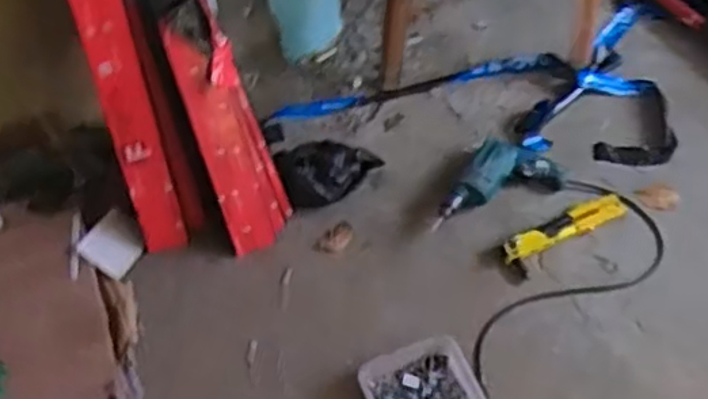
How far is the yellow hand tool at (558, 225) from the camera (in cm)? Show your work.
Opposite edges: (504, 251), (622, 201)
Physical span across the line of sight ≈ 22.9 cm
Span in pixels = √((622 - 504)² + (251 - 201)²) = 128 px
Focal length ≈ 840 px
Depth = focal length · physical span / span in pixels = 840 · 22.9 / 128 = 150.3 cm
